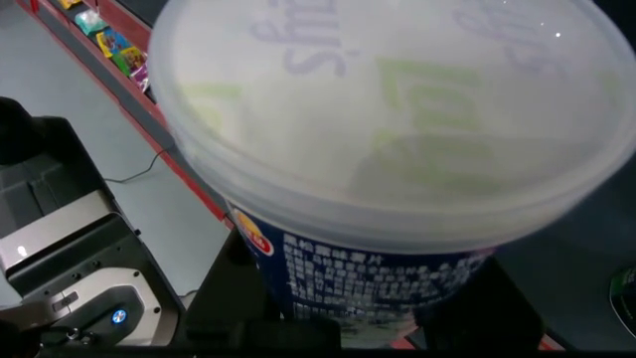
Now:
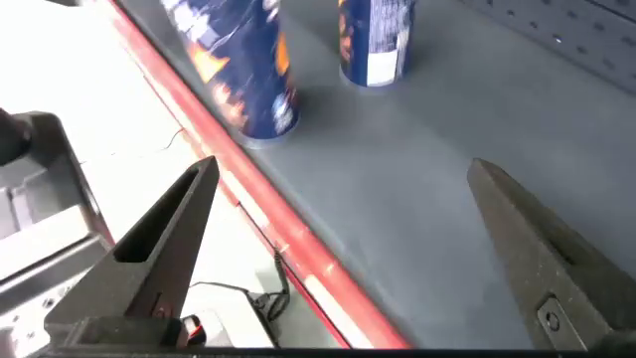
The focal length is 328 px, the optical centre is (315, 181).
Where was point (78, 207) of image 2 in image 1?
[96, 192]
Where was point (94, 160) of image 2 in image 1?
hidden
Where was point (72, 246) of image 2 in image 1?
[95, 224]
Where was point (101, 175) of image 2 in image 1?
hidden
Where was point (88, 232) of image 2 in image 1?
[109, 212]
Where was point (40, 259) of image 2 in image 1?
[66, 237]
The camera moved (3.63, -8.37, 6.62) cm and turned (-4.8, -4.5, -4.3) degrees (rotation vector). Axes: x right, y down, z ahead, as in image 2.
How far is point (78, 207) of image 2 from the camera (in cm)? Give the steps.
In image 1: (96, 192)
Lens distortion: small
With the camera's turn undone = (96, 192) rotated by (4.8, 4.5, 4.3) degrees = (132, 150)
Disparity in y = 150 − 207 = -57 px
Pixels from centre = 150 − 181 = -31 px
Depth = (focal length × move down − pixels from centre × move ahead) ÷ disparity = (328 × (-8.37) − (-31) × 6.62) ÷ (-57) = (-2745.36 − (-205.22)) ÷ (-57) = -2540.14 ÷ (-57) = 44.6 cm
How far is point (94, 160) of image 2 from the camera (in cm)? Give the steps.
In image 1: hidden, so can't triangulate
Estimated depth ≈ 150.2 cm
